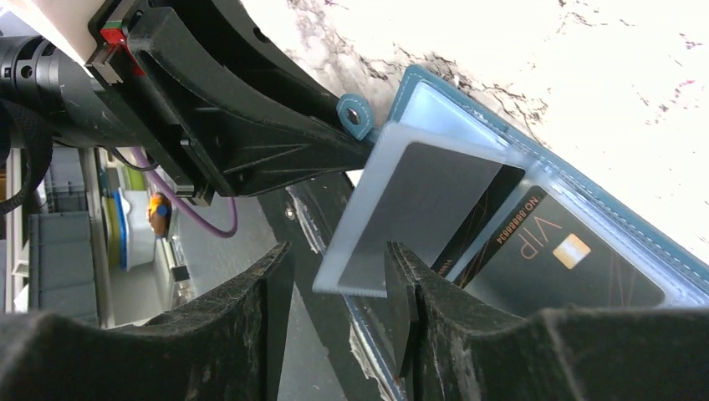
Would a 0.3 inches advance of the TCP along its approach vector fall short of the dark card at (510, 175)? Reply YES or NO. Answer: YES.
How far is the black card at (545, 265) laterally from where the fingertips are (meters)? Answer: Right 0.078 meters.
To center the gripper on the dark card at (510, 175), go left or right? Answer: Right.
